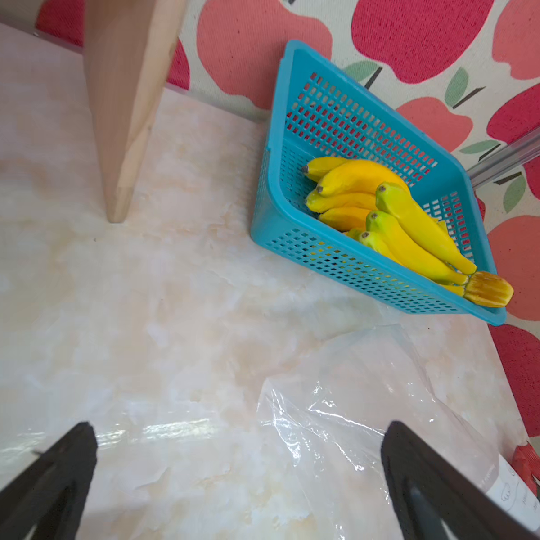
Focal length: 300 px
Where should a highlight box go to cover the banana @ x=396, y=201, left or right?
right
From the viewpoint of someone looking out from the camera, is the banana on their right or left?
right
